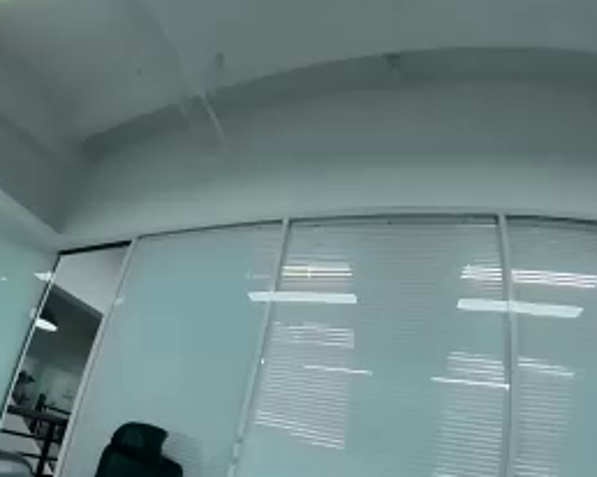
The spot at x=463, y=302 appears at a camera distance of 1.588 metres.
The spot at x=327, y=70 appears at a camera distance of 2.789 metres.
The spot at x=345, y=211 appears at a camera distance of 2.067 metres.
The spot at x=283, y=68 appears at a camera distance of 2.603 metres.
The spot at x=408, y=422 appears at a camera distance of 1.303 metres.
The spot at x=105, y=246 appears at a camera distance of 2.622 metres.
